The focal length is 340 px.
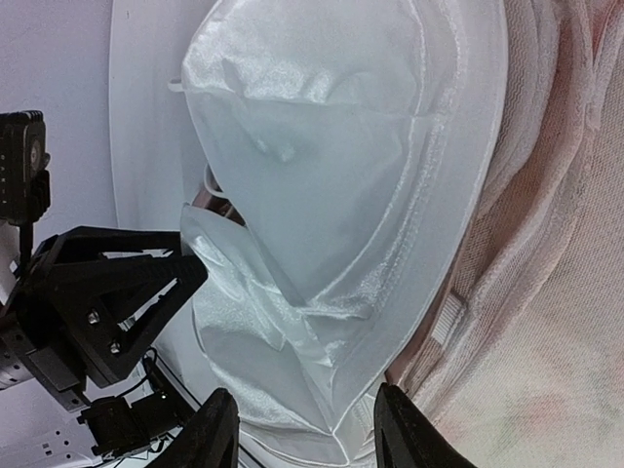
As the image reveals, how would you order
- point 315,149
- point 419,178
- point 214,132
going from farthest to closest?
1. point 214,132
2. point 315,149
3. point 419,178

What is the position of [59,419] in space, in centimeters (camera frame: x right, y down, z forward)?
(-47.7, 35.9, 46.1)

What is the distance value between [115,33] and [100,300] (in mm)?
428

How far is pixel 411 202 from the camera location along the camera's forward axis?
81mm

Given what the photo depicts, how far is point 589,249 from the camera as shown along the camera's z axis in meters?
0.09

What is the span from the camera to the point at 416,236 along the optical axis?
0.08 meters

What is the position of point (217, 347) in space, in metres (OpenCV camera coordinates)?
(-0.049, 0.064, 0.178)

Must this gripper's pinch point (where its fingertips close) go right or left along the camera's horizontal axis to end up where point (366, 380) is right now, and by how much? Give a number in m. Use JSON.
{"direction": "right", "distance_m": 0.018}

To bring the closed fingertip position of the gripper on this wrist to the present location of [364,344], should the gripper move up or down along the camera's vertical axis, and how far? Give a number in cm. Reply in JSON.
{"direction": "up", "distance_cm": 1.9}

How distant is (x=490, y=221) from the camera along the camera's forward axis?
95 mm

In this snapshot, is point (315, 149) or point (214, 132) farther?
point (214, 132)

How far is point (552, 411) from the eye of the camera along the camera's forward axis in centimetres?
10.1

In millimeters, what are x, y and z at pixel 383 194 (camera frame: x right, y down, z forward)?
(21, -11, 88)

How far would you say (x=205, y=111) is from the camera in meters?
0.14

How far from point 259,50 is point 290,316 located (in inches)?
4.27

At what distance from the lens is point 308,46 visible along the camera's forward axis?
0.340ft

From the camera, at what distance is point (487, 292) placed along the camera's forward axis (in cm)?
9.8

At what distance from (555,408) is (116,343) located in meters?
0.21

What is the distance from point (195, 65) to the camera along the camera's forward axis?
13.3 centimetres

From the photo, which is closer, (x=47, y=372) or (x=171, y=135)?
(x=47, y=372)

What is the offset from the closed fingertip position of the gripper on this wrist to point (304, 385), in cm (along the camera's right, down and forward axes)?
(-0.1, 2.5, 6.4)

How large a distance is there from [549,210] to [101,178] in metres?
0.55

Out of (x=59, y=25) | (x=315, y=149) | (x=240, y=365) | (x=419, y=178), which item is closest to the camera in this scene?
(x=419, y=178)

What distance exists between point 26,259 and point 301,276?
150 millimetres

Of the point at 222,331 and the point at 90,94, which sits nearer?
the point at 222,331

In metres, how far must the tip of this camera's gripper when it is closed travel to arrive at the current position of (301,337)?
0.05

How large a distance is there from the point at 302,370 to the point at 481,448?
102 millimetres
